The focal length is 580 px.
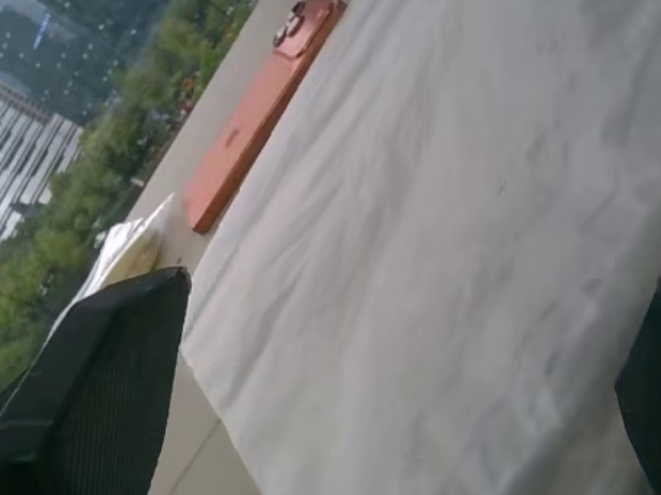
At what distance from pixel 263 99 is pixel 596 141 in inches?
12.05

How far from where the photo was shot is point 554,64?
13.8cm

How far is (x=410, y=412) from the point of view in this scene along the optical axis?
11.6cm

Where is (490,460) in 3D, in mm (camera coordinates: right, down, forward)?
(24, 32, 86)

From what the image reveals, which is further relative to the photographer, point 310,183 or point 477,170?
point 310,183

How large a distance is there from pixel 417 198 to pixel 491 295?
6.2 centimetres

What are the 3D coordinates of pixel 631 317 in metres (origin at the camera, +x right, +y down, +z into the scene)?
(0.043, 0.010, 0.080)

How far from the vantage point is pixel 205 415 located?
0.240 m

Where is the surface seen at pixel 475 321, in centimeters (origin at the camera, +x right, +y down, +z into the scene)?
(2.9, 1.5, 11.2)

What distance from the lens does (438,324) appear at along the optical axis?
0.416ft

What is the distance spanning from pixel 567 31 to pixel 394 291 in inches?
3.10

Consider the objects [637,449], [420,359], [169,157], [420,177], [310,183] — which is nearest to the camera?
[637,449]

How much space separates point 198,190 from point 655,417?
37.9cm

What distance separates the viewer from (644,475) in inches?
3.11

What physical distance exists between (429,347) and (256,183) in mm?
212

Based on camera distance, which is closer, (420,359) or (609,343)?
(609,343)

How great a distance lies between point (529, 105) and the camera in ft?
0.455

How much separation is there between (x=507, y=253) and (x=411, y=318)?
0.033 meters

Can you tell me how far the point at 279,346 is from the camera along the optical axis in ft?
0.646

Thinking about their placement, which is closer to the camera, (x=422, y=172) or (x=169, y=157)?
(x=422, y=172)

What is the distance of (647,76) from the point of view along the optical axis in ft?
0.354

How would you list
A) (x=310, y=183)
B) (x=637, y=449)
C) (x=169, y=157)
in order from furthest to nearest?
(x=169, y=157) > (x=310, y=183) > (x=637, y=449)

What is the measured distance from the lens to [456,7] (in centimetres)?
20.9
